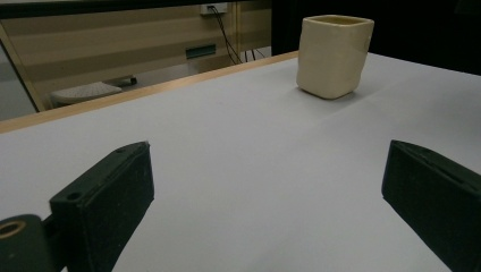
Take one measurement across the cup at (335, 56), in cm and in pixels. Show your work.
True size ≈ 9.7 cm
Edge pixels: (299, 51), (364, 61)
Size in the image = √((364 - 299)² + (61 - 51)²) = 66 px
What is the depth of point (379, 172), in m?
0.239
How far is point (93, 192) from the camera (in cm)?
6.3
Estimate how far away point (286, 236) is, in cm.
18.2
